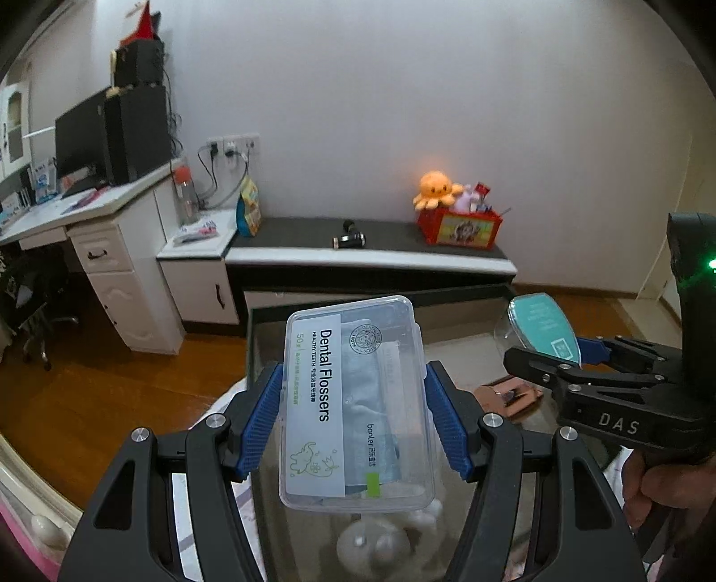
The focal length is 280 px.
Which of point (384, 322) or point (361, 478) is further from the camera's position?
point (384, 322)

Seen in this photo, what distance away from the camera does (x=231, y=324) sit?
43.83 inches

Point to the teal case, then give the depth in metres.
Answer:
[544,329], 0.146 metres

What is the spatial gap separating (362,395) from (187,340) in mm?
1277

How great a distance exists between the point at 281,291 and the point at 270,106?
29.72 inches

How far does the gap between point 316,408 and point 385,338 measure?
3.9cm

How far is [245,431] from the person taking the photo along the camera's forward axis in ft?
0.230

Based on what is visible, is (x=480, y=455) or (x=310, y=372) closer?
(x=480, y=455)

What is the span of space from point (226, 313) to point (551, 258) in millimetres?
1867

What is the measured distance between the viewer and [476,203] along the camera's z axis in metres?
1.113

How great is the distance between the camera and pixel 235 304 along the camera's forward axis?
1.054 meters

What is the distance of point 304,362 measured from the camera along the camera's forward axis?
11.2 cm

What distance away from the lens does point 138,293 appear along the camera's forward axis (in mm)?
785

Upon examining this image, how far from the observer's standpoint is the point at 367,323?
0.114 m

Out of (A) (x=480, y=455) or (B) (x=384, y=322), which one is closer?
(A) (x=480, y=455)

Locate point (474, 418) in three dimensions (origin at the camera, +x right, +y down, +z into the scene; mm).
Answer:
(38, 38, 73)

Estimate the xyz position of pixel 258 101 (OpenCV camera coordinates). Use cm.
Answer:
(-37.5, -77.8, 86.7)

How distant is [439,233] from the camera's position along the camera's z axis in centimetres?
106.5
